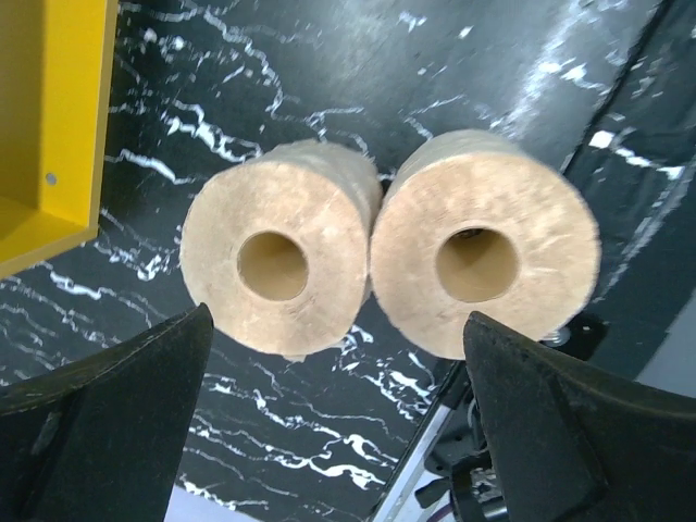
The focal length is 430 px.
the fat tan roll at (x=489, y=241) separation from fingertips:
14 cm.
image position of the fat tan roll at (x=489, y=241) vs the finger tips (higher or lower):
Higher.
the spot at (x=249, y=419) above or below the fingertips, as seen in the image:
Below.
